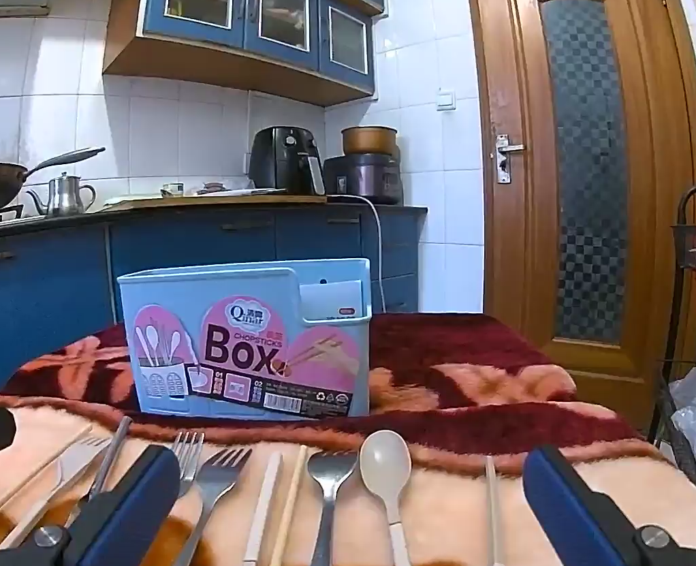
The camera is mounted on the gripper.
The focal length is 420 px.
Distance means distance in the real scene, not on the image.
(1) what is distance between the spot at <378, 80> and the spot at <558, 247>
Solution: 1.06 m
(2) what is distance between the spot at <571, 509> and the spot at <477, 78>
Solution: 1.69 m
(3) what is distance between the spot at <475, 69> and the spot at <413, 360>
Solution: 1.47 m
(4) Who's farther from the camera here, the spot at <142, 38> or the spot at <477, 78>?
Solution: The spot at <477, 78>
(5) quick q: the spot at <475, 69> under 2.2 m from the cam? Answer yes or no.
Solution: Yes
(6) Estimate the camera's range to the spot at <571, 509>.
Solution: 0.07 m
(7) Given the spot at <413, 360> and the spot at <558, 247>, return the one farther from the camera.
Solution: The spot at <558, 247>
(8) Estimate depth: the spot at <378, 80>.
Solution: 1.73 m
